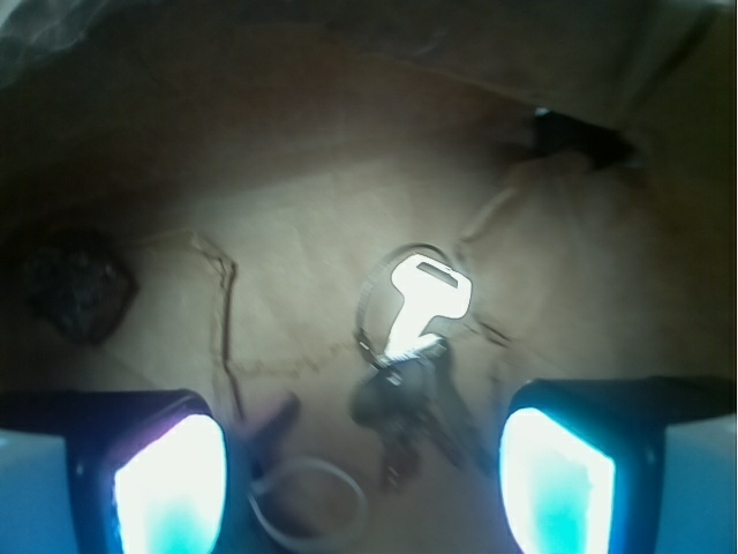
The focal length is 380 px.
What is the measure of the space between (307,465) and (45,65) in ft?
0.487

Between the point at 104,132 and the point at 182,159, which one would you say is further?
the point at 182,159

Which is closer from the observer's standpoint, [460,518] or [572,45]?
[572,45]

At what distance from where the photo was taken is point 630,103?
0.313ft

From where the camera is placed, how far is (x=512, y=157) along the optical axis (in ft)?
0.542

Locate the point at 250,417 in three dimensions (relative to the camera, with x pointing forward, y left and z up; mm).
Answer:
(146, 39, -52)

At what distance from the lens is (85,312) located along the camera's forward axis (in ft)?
0.410

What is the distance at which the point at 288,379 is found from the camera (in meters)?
0.150

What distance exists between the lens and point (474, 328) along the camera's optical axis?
157mm

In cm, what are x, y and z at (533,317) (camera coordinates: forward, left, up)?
(15.8, -7.7, -1.5)

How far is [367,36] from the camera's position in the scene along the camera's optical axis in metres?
0.116

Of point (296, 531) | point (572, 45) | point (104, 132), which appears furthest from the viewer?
point (296, 531)

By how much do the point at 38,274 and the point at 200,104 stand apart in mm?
79

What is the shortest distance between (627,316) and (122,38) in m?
0.203

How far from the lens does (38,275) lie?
120 millimetres

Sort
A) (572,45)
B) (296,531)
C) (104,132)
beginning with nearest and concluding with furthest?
(572,45), (104,132), (296,531)

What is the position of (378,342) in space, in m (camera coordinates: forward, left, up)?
(0.155, -0.011, -0.024)

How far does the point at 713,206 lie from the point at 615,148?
0.043 m

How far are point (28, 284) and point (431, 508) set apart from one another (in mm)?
168

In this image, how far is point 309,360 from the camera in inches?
5.98

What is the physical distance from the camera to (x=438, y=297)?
0.158 metres

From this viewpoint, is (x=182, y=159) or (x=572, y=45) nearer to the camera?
(x=572, y=45)

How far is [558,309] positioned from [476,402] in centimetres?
5.2
